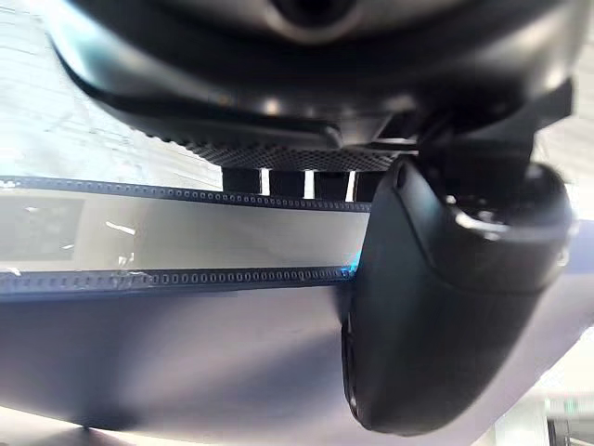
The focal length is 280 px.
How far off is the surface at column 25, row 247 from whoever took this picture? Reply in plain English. From the lens, the surface at column 25, row 247 is about 6.7cm away.
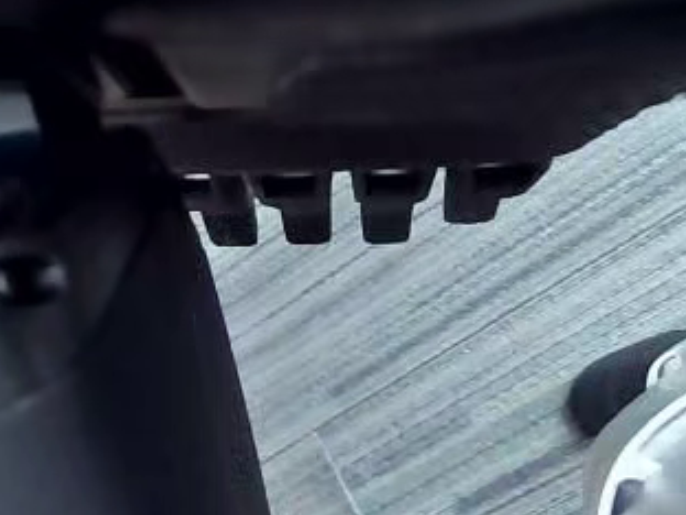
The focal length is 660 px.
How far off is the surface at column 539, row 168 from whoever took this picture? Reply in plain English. From the lens, the surface at column 539, row 168 is about 10.8cm away.
